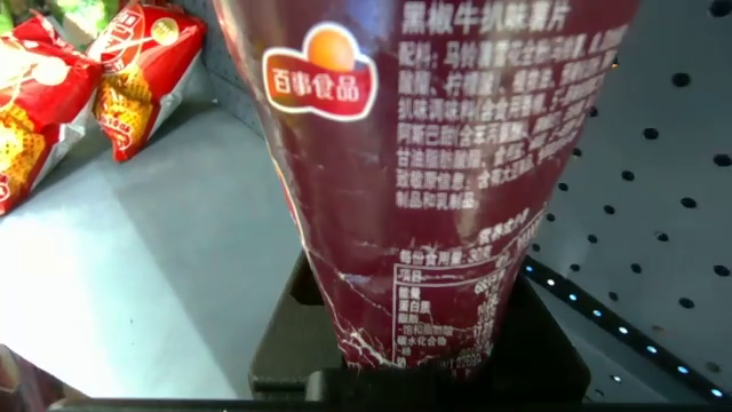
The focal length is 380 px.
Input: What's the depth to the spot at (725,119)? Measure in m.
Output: 0.132 m
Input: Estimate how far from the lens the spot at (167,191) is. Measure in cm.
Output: 39.4 cm
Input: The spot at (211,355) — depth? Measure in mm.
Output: 268 mm
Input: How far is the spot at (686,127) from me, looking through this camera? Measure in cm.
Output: 14.1 cm
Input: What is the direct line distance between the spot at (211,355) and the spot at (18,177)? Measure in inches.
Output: 12.2 in
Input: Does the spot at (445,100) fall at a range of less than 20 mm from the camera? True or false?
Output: false
